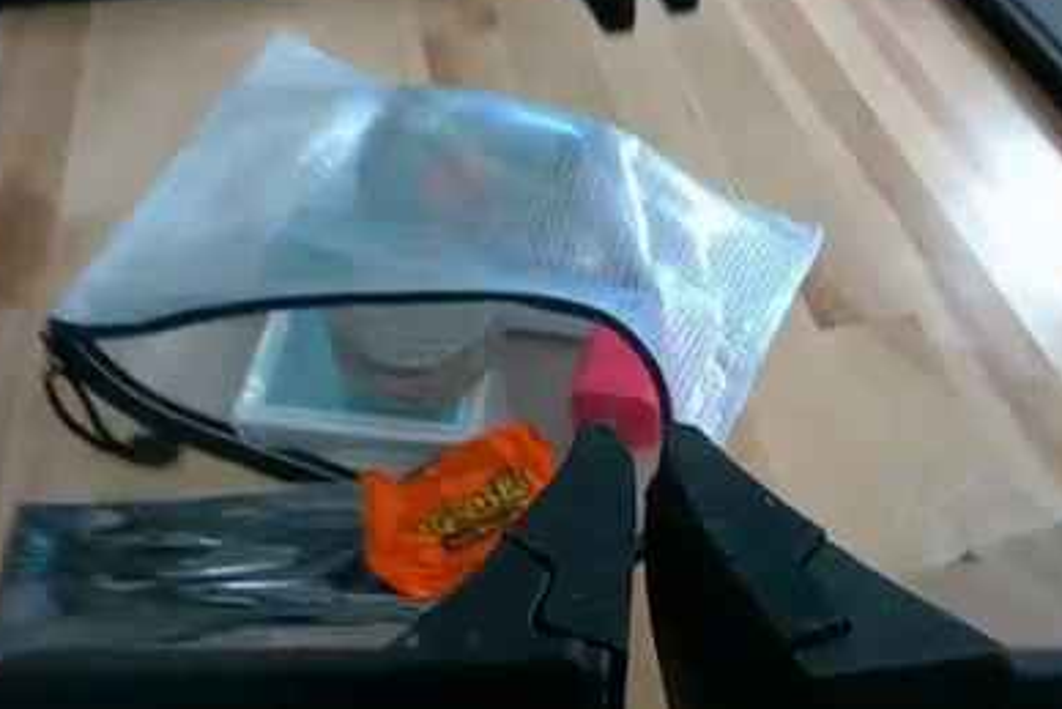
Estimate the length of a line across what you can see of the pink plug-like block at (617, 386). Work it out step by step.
Physical size ≈ 3.3 cm
Edge pixels: (579, 368), (658, 406)
Size in pixels = √((658 - 579)² + (406 - 368)²) = 88 px
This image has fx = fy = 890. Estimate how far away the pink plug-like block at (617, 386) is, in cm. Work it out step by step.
Depth = focal length × physical size / size in pixels = 890 × 3.3 / 88 = 33.4 cm
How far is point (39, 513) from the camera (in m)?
0.322
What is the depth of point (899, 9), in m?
0.563
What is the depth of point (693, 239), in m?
0.380
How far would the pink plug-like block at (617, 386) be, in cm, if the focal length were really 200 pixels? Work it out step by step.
Depth = focal length × physical size / size in pixels = 200 × 3.3 / 88 = 7.5 cm
